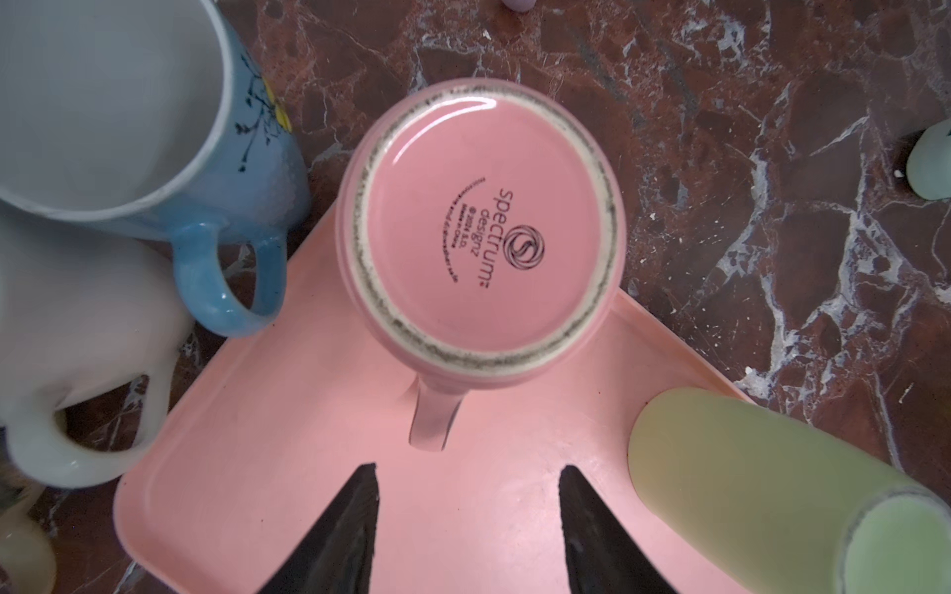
Suppose the image were accidentally flipped horizontally. Would the white mug seen at 97,322 then show up to the left or right of the pink mug seen at 480,211? right
To increase the gap between the pink mug seen at 480,211 and the white mug seen at 97,322 by moving only the pink mug seen at 480,211, do I sweep it left or right in the image? right
